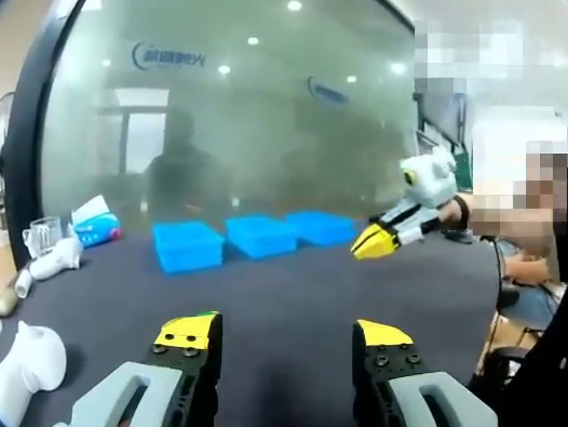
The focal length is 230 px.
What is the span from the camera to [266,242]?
0.46 metres

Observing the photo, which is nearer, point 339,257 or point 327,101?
point 339,257

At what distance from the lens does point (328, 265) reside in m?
0.44

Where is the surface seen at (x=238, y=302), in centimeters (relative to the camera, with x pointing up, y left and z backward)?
(-12.1, 6.4, -29.6)

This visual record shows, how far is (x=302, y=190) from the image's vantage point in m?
0.87

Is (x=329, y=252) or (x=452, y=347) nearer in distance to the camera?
(x=452, y=347)

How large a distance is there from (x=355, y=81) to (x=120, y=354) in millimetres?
1197

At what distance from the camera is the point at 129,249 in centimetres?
45.4

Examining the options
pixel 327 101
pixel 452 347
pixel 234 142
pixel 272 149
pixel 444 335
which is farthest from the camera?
pixel 327 101

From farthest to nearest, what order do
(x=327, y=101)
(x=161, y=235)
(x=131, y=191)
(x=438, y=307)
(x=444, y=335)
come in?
(x=327, y=101) > (x=131, y=191) > (x=161, y=235) > (x=438, y=307) > (x=444, y=335)

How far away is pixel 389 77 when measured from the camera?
105.1cm

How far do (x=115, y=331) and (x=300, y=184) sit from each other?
76.0 centimetres

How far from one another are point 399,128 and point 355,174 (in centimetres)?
49.4

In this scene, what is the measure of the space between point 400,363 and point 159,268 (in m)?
0.42

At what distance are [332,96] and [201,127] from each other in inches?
21.93

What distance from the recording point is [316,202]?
917 millimetres

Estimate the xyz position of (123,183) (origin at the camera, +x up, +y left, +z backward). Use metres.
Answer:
(0.091, 0.456, -0.533)

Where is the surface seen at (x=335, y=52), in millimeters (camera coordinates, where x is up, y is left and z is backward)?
(729, -223, -831)

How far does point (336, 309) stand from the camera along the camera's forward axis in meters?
0.28

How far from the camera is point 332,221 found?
659 mm

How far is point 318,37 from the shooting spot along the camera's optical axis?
77.0 cm

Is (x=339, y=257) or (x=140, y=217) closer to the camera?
(x=339, y=257)

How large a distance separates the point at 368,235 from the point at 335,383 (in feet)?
0.71
